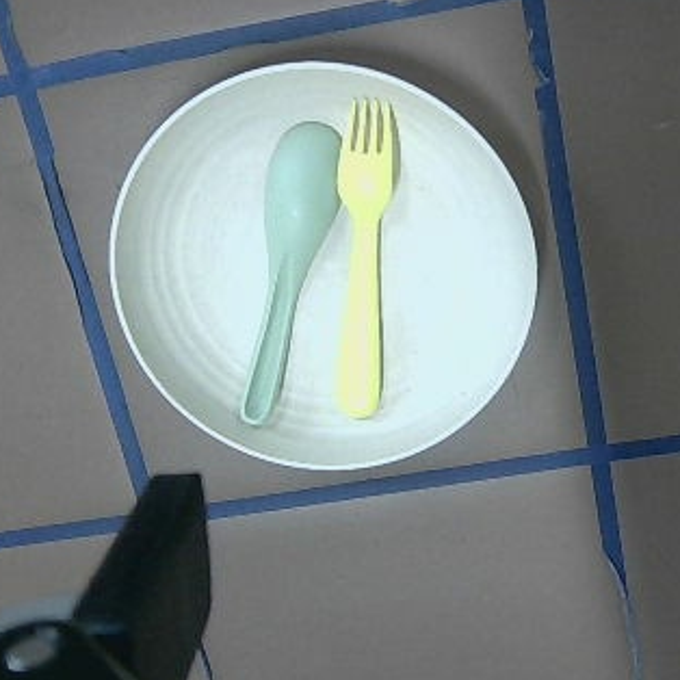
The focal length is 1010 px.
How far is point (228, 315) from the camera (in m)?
0.502
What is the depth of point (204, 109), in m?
0.459
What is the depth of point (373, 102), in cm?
46.2
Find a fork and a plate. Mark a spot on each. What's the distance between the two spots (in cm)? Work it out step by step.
Fork: pixel (362, 273), depth ~ 48.1 cm
Plate: pixel (449, 310), depth ~ 49.3 cm
Gap in the image plane ~ 4.5 cm
Depth gap = 49.3 - 48.1 = 1.2 cm
Distance = sqrt(gap in the image plane**2 + depth gap**2) = sqrt(4.5**2 + 1.2**2) = 4.7 cm
